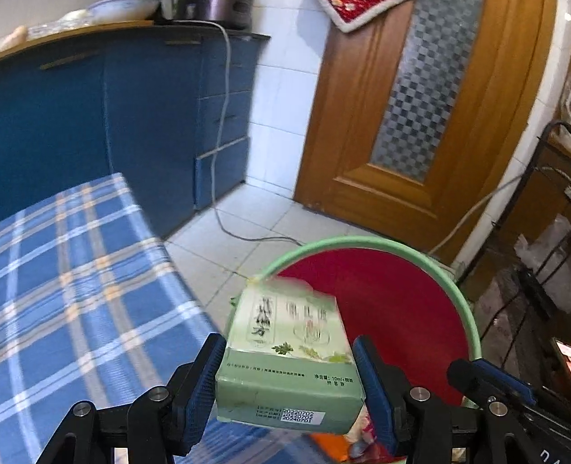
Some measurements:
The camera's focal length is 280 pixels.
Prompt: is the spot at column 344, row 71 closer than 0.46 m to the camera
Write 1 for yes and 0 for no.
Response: 0

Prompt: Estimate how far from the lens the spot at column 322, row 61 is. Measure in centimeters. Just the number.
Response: 96.9

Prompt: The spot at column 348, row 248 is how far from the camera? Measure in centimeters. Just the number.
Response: 30.6

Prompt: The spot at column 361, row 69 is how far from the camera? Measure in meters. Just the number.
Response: 0.910

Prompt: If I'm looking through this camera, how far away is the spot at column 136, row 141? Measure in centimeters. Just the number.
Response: 70.2

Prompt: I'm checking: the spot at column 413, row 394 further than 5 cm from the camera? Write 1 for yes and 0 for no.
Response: 1

